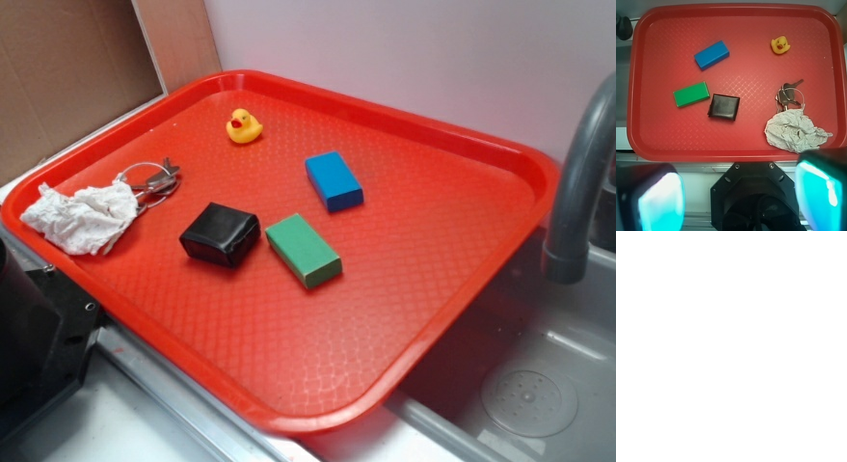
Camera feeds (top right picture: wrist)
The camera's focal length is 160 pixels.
Question: The yellow rubber duck at 780,45 width?
Answer: 0.030 meters

Question: Find the true width of the glossy black box at 725,106.
Answer: 0.047 meters

Question: camera to the green block at 691,94 distance pls
Answer: 0.281 meters

